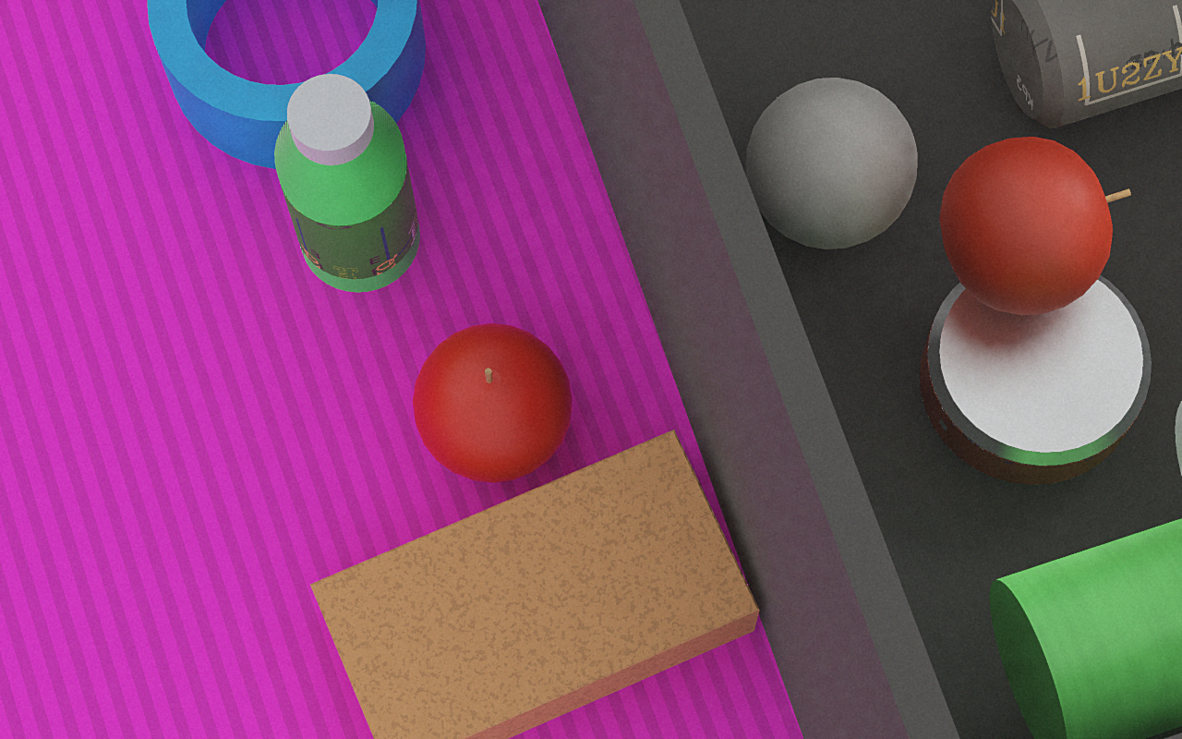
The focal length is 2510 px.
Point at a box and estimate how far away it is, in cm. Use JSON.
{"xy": [539, 601], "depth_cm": 92.5}
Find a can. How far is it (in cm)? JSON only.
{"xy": [1035, 383], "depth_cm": 94.9}
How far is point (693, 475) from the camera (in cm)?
94.0
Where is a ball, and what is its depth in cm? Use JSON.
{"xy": [831, 163], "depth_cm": 94.8}
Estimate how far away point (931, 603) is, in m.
0.96
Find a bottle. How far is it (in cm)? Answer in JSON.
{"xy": [347, 185], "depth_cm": 91.5}
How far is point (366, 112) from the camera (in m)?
0.90
